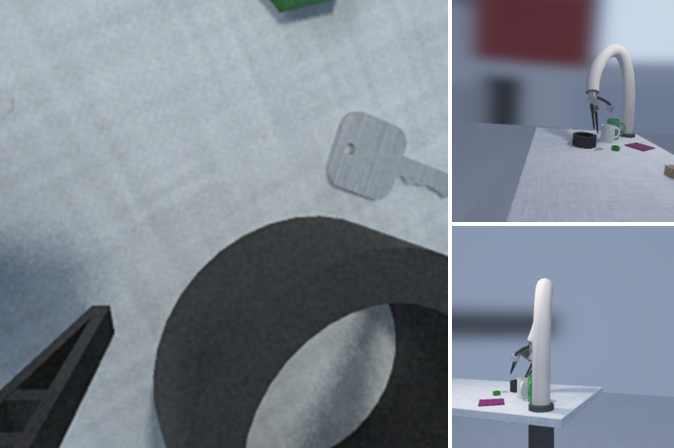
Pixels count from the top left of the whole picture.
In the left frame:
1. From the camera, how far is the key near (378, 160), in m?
Approx. 0.167 m.
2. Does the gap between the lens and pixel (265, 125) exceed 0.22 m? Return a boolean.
False
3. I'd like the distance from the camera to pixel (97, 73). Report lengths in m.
Approx. 0.142 m.
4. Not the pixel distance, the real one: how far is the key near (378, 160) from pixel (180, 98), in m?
Approx. 0.069 m.
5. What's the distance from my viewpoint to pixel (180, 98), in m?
Approx. 0.149 m.
